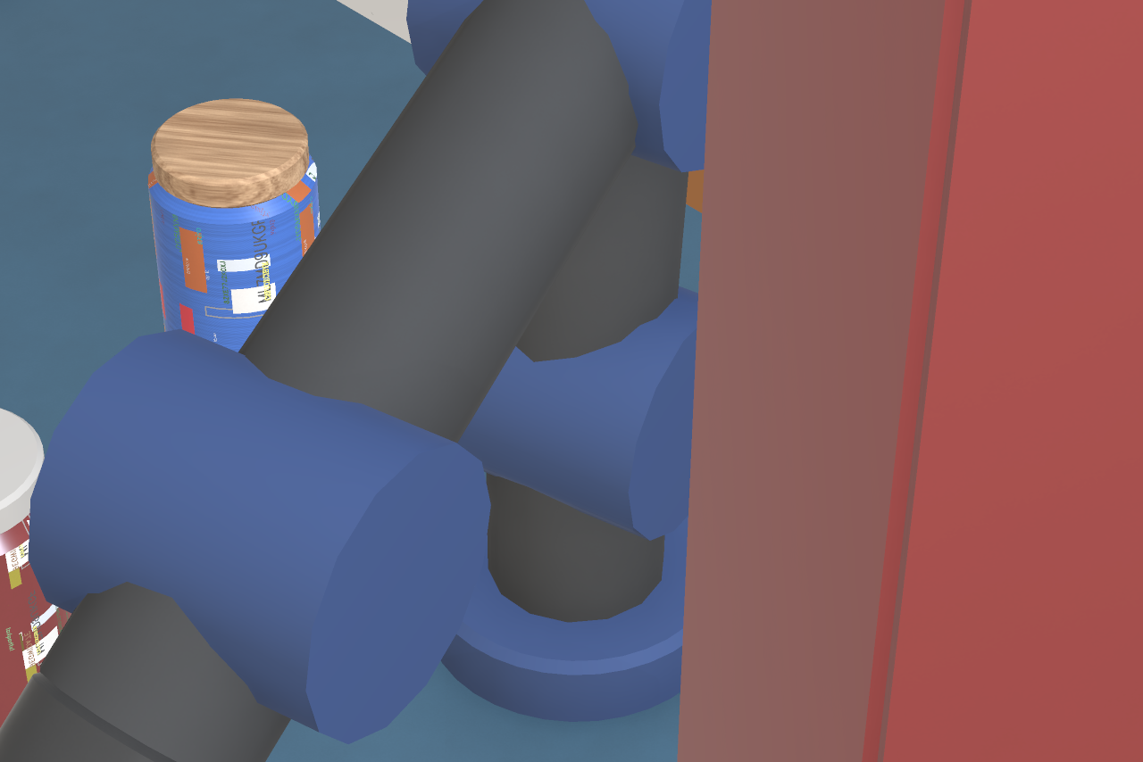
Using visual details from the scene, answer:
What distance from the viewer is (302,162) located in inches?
45.09

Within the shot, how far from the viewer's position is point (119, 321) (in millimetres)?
1289

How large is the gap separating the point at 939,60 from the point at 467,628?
0.63 meters

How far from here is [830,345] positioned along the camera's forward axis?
60.2 cm

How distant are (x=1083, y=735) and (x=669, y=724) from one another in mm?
508

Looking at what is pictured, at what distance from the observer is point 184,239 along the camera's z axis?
114.5 cm

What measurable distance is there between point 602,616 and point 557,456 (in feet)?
0.34

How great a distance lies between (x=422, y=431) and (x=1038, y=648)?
27.3cm

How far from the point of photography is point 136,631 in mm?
772

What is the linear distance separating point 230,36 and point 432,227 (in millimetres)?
696

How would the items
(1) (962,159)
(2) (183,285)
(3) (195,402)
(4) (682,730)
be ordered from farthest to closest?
(2) (183,285)
(4) (682,730)
(3) (195,402)
(1) (962,159)

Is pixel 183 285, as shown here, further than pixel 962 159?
Yes

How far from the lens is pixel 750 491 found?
75.2 centimetres

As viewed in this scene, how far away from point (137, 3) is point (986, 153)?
1.11 m

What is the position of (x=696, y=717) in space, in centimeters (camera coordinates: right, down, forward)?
(4.4, 11.9, 92.5)

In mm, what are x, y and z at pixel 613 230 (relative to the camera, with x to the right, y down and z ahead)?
(15, -55, 961)

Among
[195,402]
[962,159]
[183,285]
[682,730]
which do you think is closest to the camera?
[962,159]

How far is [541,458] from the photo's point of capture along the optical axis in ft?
3.30

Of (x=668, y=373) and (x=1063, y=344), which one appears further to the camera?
(x=668, y=373)

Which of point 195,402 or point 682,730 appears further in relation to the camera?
point 682,730

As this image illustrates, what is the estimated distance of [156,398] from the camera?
0.79m

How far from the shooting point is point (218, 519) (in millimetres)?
761

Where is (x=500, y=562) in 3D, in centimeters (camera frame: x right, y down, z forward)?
(-2.9, 7.5, 107.7)
